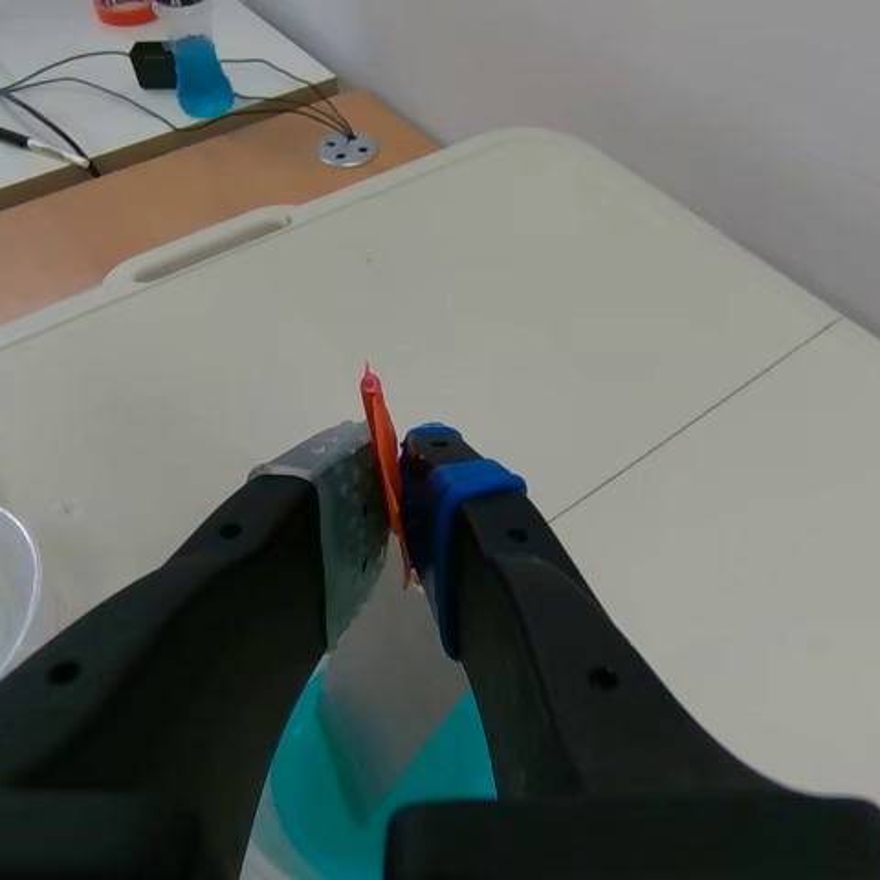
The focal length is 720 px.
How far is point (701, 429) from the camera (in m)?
0.360
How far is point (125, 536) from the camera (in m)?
0.316
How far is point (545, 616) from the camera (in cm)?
7.4
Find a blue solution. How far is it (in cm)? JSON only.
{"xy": [204, 87], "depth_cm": 86.1}
